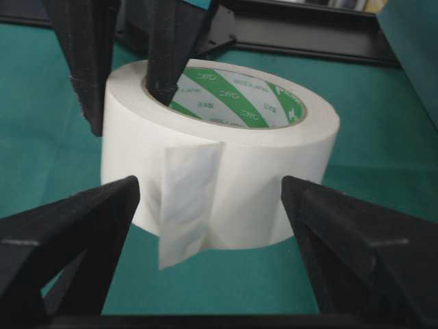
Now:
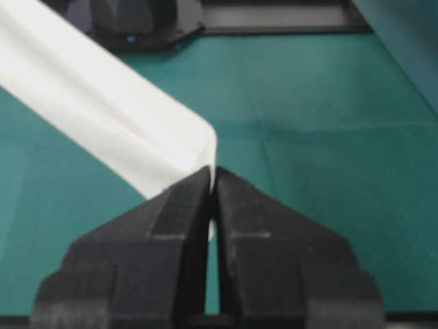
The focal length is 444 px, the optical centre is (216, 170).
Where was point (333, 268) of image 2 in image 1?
on the gripper
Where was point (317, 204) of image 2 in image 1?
hidden
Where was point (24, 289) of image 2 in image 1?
hidden
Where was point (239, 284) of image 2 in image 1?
on the gripper
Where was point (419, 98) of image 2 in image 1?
out of view
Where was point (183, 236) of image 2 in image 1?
on the gripper
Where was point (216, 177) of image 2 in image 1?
on the gripper
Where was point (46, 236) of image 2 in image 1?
hidden
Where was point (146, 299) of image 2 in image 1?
on the gripper
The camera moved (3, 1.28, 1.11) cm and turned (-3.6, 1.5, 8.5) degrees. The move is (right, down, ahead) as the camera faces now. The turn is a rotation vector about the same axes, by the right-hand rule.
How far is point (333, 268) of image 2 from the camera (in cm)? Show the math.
Same point in image 1: it moves with the camera, so can't triangulate
Depth ~ 7.7 cm
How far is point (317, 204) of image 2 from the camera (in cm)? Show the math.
Same point in image 1: hidden, so can't triangulate
Depth ~ 42.2 cm
